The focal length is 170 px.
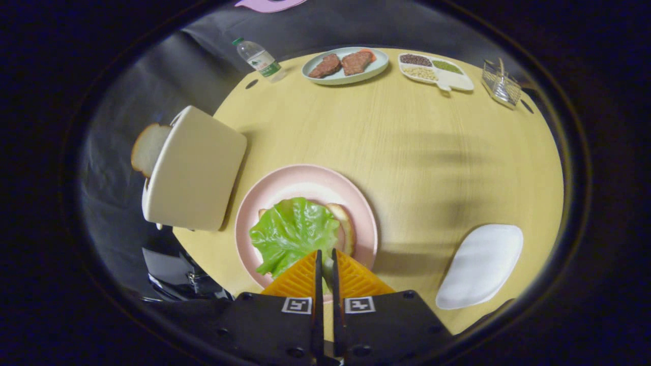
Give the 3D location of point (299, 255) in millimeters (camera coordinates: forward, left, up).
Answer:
(176, 35, -87)

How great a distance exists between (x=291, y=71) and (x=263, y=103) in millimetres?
172

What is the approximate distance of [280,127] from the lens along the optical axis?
11.78 inches

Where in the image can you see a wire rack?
[501,84]

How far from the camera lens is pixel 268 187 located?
9.38 inches

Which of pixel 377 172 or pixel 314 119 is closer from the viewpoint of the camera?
pixel 377 172

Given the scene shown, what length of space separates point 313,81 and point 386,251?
0.386m

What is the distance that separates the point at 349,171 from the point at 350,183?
4.0cm

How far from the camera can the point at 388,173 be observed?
0.206m

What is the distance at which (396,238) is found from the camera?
0.591ft

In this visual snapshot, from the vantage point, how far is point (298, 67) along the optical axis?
1.226 feet

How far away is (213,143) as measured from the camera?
0.225m

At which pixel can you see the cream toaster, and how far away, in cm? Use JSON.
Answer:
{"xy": [196, 170], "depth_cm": 20.3}

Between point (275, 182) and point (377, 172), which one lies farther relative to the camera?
point (275, 182)

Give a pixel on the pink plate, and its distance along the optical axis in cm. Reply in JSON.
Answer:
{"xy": [305, 180], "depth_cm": 22.9}

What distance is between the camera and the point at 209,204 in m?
0.238

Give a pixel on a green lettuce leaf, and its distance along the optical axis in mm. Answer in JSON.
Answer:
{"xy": [292, 235], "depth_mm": 184}

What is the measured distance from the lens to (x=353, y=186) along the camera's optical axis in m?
0.190

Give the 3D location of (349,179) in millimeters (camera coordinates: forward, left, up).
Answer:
(222, -26, 16)

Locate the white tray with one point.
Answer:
(480, 267)

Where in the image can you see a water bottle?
(260, 60)

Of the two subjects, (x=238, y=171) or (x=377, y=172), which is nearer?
(x=377, y=172)

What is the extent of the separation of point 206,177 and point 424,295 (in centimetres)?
38.0
